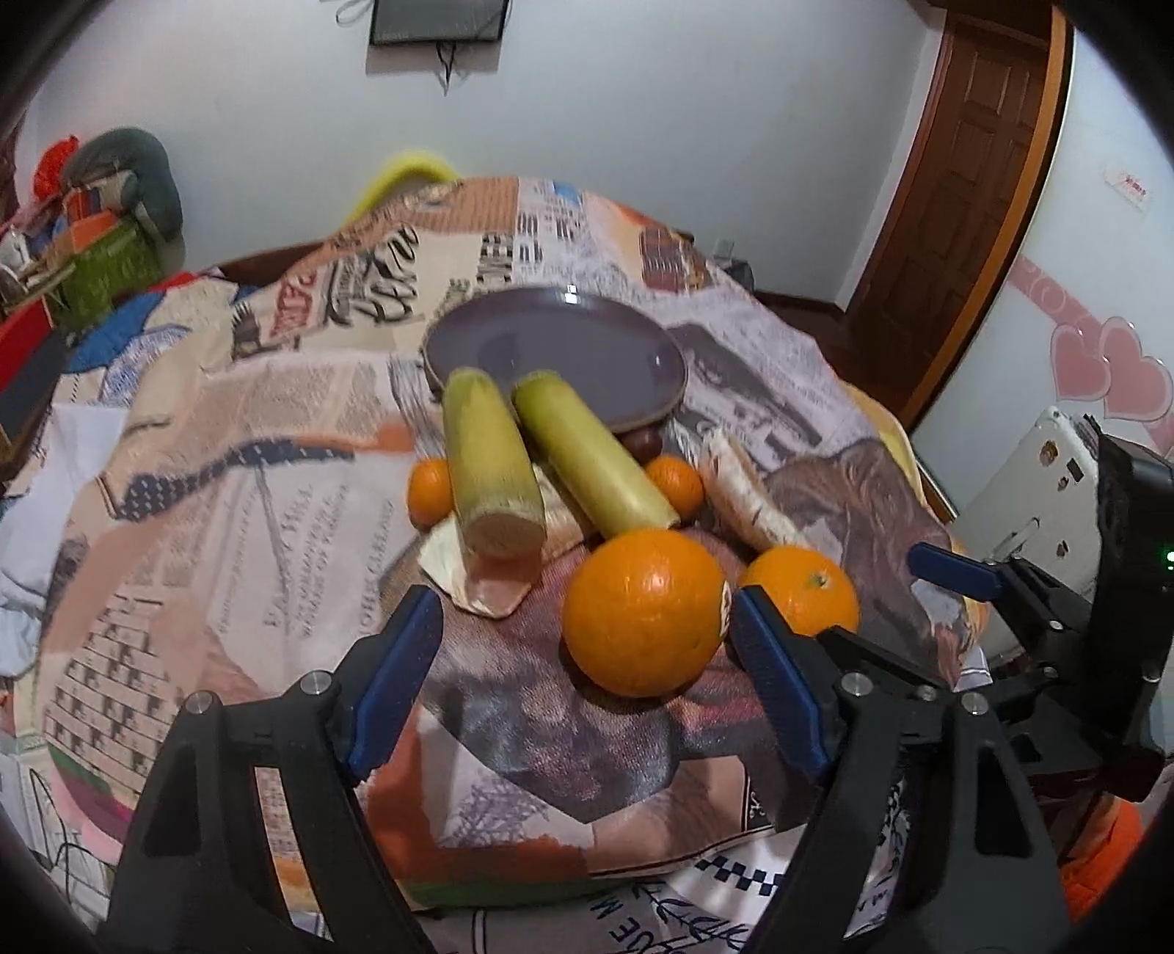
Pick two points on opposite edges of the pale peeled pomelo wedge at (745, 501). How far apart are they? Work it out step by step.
Real span ~ 2.9 cm
Opposite edges: (720, 520), (765, 487)
Span in the image = sqrt((765 - 720)**2 + (520 - 487)**2) = 56 px
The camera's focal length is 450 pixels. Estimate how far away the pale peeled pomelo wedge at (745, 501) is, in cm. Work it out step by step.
Distance = focal length * real span / span in the image = 450 * 2.9 / 56 = 23.3 cm
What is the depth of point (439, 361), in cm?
29.2
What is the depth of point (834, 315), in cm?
212.5
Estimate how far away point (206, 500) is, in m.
0.186
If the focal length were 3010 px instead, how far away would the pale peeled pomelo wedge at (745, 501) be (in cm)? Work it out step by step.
Distance = focal length * real span / span in the image = 3010 * 2.9 / 56 = 155.9 cm
